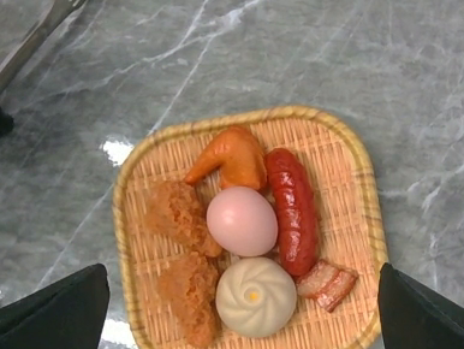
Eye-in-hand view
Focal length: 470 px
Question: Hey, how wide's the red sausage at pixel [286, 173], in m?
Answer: Approximately 0.027 meters

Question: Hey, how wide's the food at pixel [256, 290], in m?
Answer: Approximately 0.057 meters

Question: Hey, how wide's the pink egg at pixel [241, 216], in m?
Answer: Approximately 0.050 meters

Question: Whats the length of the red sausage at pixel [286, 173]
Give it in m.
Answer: Approximately 0.092 meters

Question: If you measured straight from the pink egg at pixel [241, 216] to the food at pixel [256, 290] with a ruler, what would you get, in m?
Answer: Approximately 0.053 meters

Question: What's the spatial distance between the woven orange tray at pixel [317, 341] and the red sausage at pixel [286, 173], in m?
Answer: Approximately 0.127 meters

